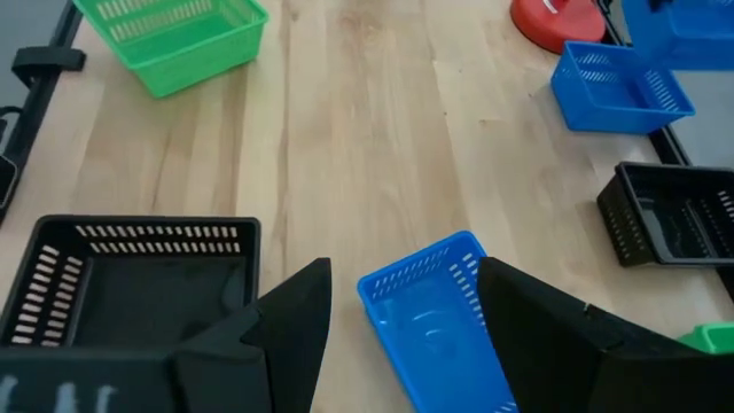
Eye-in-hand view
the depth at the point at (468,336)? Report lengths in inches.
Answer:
It's roughly 13.2 inches from the lens.
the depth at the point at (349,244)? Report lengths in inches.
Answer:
It's roughly 14.0 inches from the lens.
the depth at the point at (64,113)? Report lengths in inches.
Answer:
It's roughly 14.2 inches from the lens.
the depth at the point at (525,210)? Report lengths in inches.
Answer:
It's roughly 16.2 inches from the lens.
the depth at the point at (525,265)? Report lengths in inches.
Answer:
It's roughly 15.0 inches from the lens.
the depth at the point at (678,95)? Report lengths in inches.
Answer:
It's roughly 18.5 inches from the lens.
